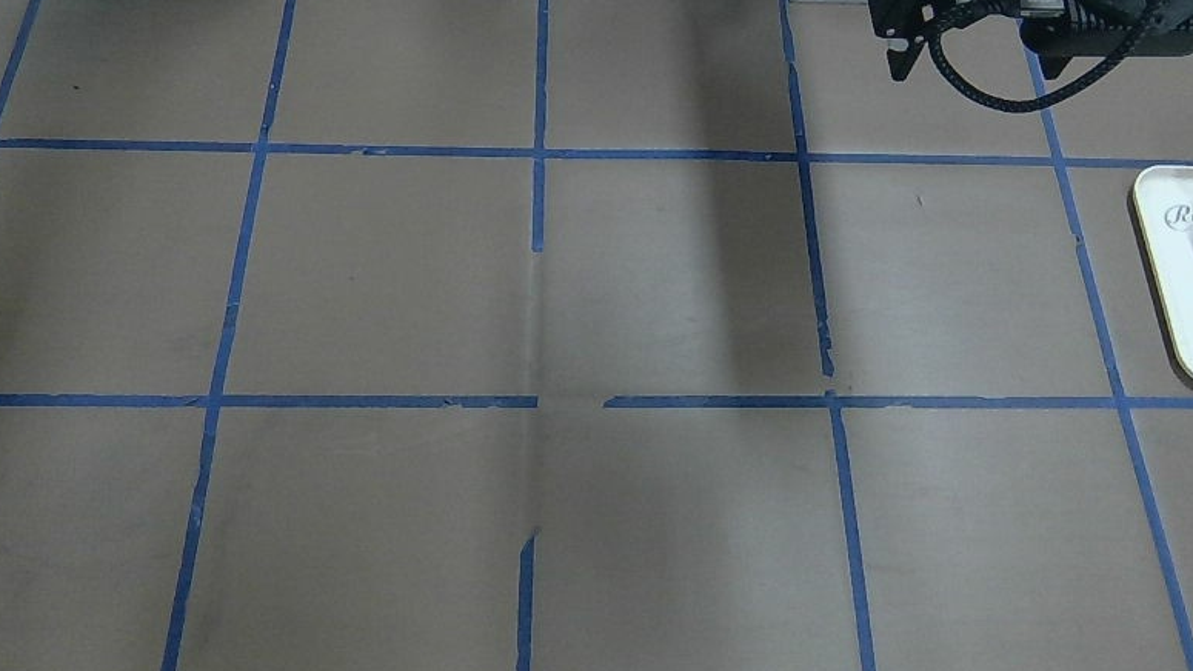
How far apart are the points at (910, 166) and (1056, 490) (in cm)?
31.0
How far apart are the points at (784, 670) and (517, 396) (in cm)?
28.5
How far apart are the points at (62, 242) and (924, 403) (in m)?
0.73
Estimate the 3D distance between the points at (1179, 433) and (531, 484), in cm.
52.2
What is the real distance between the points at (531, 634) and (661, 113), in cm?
47.5
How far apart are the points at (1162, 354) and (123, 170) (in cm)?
90.7
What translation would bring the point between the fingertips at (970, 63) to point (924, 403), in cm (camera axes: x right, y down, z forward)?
4.1, 23.6, 24.0
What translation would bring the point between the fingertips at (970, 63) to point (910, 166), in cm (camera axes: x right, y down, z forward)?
6.0, 3.6, 35.4
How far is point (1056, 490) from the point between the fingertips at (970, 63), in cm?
38.6
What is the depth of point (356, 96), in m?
0.99
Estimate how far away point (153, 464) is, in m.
0.81
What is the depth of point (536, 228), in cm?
93.4
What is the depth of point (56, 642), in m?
0.75
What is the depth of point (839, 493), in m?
0.83
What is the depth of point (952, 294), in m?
0.92
